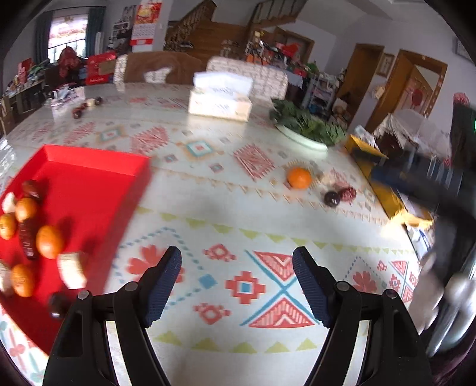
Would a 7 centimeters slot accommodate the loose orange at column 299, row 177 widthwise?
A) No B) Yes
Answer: B)
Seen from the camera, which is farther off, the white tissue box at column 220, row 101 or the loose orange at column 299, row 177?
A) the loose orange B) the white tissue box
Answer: B)
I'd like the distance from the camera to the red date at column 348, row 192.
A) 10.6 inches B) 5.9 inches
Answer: A)
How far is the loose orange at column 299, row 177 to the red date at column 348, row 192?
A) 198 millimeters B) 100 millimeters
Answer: B)
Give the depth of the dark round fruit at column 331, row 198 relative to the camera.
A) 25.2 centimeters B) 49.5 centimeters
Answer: A)
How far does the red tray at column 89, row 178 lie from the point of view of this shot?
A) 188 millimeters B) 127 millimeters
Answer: A)
